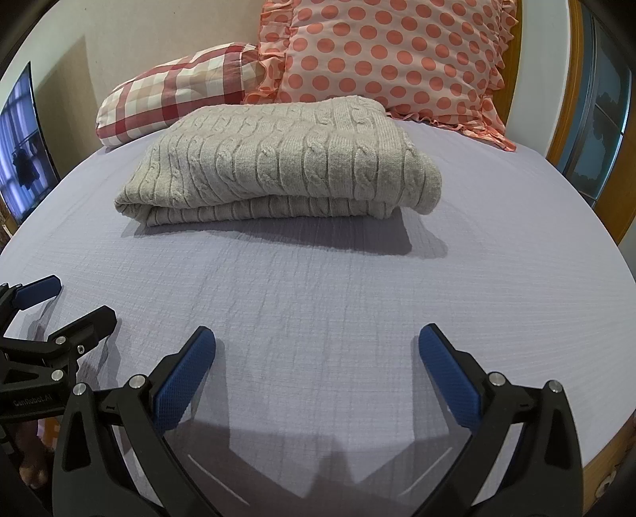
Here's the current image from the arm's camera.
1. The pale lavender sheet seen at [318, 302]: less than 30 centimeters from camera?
yep
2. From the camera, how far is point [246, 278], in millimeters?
146 millimeters
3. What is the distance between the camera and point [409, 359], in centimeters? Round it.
11 centimeters
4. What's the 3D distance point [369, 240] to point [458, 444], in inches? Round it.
6 inches
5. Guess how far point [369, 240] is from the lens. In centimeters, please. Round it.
17 centimeters
